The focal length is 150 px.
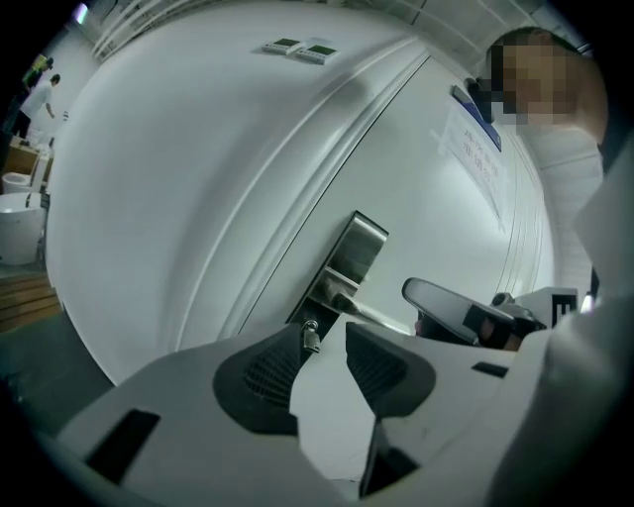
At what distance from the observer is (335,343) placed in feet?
0.78

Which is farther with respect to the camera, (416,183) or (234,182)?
(416,183)

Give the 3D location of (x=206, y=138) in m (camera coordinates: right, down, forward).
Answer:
(-0.215, -0.215, 0.202)

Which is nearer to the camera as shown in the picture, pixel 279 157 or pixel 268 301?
pixel 279 157

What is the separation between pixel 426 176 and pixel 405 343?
31.7 cm

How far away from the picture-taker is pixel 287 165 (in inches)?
7.92

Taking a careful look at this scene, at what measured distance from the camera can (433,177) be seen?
0.25 m

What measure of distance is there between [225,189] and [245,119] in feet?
0.49

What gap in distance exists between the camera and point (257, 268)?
216 millimetres

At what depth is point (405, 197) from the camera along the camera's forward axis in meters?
0.24

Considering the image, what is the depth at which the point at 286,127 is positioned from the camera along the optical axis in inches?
7.51

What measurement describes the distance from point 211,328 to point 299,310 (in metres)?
0.16

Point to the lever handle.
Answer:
[371,318]

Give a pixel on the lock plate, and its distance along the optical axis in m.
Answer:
[356, 256], 0.228 m

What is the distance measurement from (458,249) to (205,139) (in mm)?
562

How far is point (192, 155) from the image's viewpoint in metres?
0.20

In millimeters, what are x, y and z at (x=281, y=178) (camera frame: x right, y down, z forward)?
(-56, -106, 202)

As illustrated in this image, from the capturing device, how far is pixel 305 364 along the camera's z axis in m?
0.23
